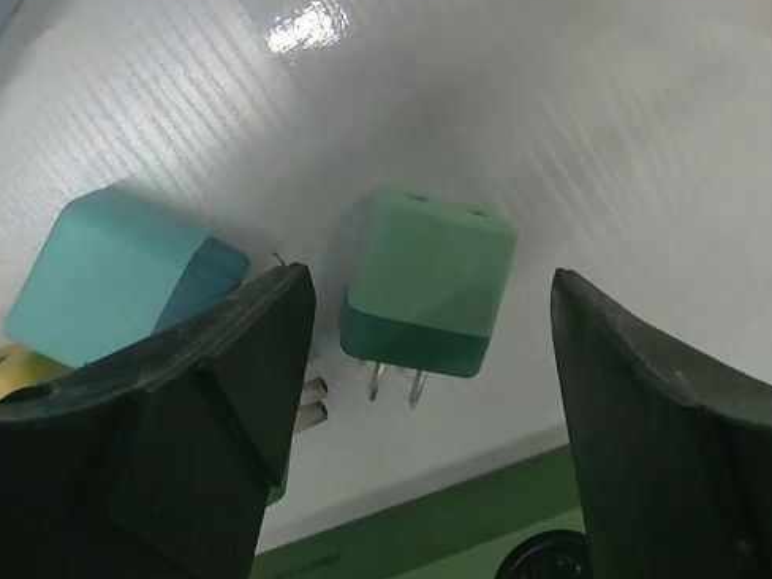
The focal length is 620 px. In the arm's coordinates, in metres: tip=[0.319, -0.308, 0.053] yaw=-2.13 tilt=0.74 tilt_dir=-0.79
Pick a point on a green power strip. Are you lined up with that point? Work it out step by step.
Green power strip: at (453, 535)
Where the gripper would land if lowered vertically: (420, 259)
Offset right in the picture ≈ 0.010 m
Offset up in the picture ≈ -0.090 m
Picture right, in the arm's axes = (cos(yaw), sin(yaw)) = (cos(-2.13), sin(-2.13)) = (-0.531, -0.848)
Picture up, in the arm's axes = (-sin(yaw), cos(yaw)) = (0.848, -0.531)
Move = offset right × picture right + offset up × picture up = 0.010 × (-0.531, -0.848) + (-0.090) × (0.848, -0.531) = (-0.082, 0.039) m
New position = tip + move = (0.319, -0.308) + (-0.082, 0.039) = (0.237, -0.269) m
Length of the move = √((-0.082)² + 0.039²) = 0.091 m
Lined up (within 0.02 m)? 0.091 ≥ 0.02, so no
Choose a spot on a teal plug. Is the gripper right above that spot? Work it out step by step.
Teal plug: at (426, 290)
Where the gripper would land if lowered vertically: (420, 259)
Offset right in the picture ≈ 0.002 m
Offset up in the picture ≈ -0.008 m
Picture right, in the arm's axes = (cos(yaw), sin(yaw)) = (cos(-2.13), sin(-2.13)) = (-0.531, -0.848)
Picture up, in the arm's axes = (-sin(yaw), cos(yaw)) = (0.848, -0.531)
Move = offset right × picture right + offset up × picture up = 0.002 × (-0.531, -0.848) + (-0.008) × (0.848, -0.531) = (-0.008, 0.003) m
New position = tip + move = (0.319, -0.308) + (-0.008, 0.003) = (0.311, -0.305) m
Length of the move = √((-0.008)² + 0.003²) = 0.009 m
Lined up (within 0.02 m)? 0.009 < 0.02, so yes
